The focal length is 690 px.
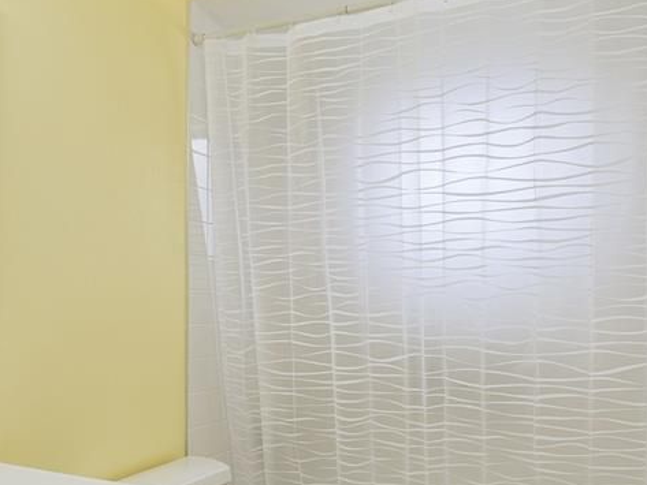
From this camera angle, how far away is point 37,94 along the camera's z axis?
5.33 feet

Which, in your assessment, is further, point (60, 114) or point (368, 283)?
point (368, 283)

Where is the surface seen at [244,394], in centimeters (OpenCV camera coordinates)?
(-26, 49, 216)

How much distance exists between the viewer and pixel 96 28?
1.85m

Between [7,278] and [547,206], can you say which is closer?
[7,278]

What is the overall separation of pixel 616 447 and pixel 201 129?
5.00 ft

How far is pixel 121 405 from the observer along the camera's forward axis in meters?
1.84

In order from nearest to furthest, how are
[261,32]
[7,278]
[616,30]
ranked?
[7,278], [616,30], [261,32]

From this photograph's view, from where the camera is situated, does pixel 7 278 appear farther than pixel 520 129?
No

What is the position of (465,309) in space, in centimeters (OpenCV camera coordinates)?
(38, 19, 192)

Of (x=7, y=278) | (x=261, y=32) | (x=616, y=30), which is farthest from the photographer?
(x=261, y=32)

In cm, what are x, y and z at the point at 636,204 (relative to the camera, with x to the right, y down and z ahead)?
(75, -8, 180)

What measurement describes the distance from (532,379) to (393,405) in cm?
38

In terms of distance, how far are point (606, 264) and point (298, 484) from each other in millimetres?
1061

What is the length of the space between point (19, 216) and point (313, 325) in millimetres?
910

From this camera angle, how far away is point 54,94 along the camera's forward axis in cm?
168

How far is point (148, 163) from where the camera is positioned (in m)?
2.05

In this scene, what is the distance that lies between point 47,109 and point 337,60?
86 centimetres

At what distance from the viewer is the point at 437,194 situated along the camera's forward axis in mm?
1962

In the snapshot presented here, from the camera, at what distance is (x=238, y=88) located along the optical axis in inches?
87.7

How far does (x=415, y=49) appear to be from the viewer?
2.02m

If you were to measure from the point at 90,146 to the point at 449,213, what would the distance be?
974 mm

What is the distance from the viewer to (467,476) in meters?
1.91
